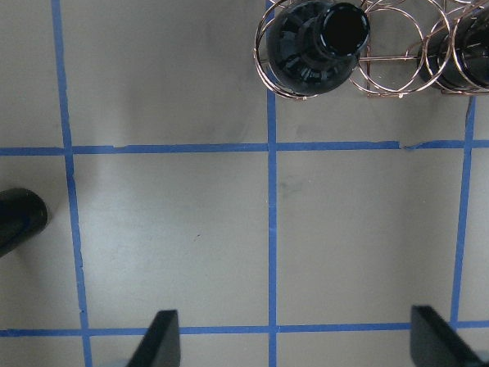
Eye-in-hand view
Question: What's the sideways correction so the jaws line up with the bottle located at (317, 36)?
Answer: 16 mm right

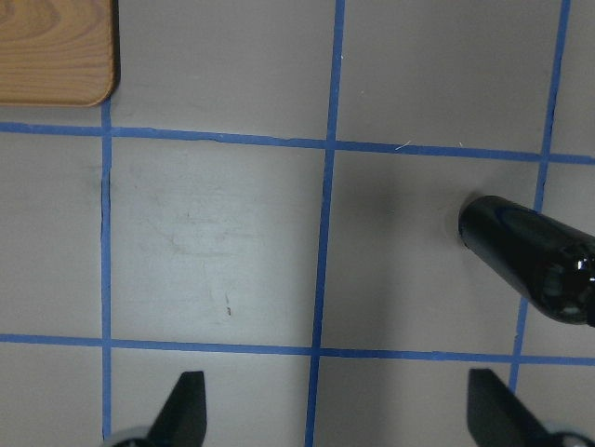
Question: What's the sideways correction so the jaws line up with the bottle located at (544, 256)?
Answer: 174 mm right

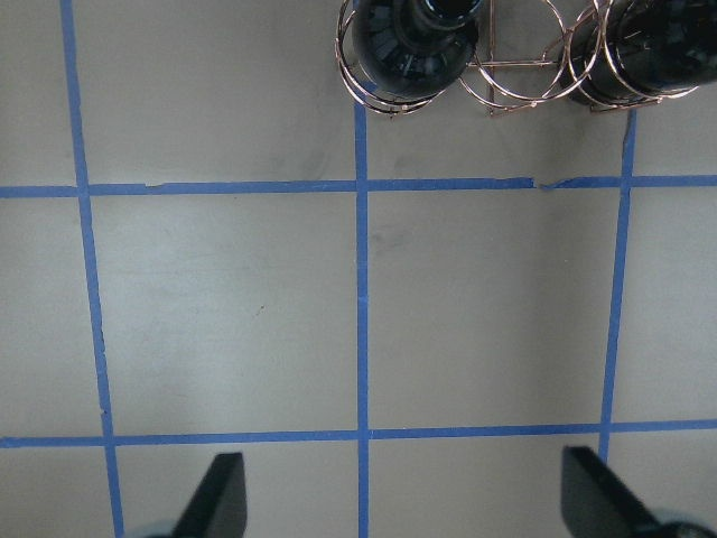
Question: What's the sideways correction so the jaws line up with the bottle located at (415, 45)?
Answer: 15 mm right

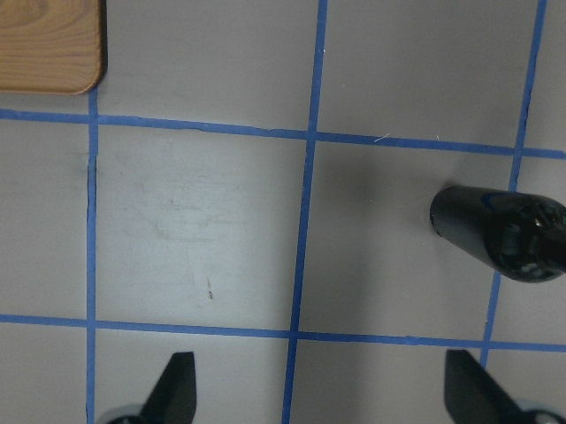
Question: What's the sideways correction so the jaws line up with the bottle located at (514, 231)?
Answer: 169 mm right

